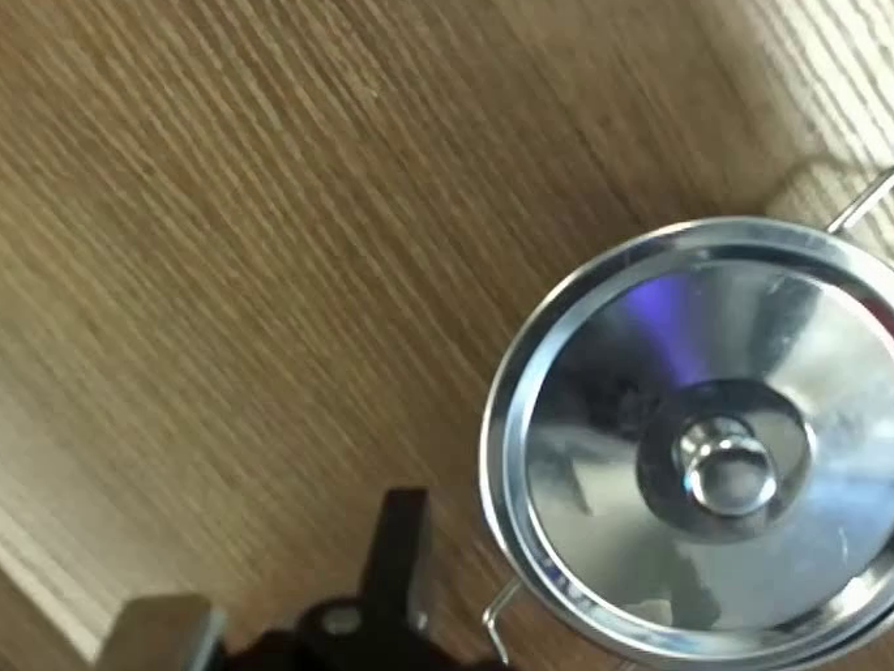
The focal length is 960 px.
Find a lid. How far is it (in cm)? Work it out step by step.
Pixel: (727, 430)
Edge pixels: (643, 661), (807, 229)
Size in pixels = sqrt((807 - 643)**2 + (661 - 229)**2) = 462 px
True size ~ 10.8 cm
Distance from the camera = focal length * true size / size in pixels = 960 * 10.8 / 462 = 22.4 cm
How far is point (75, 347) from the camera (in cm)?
22.8
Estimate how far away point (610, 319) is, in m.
0.21
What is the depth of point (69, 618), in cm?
24.8
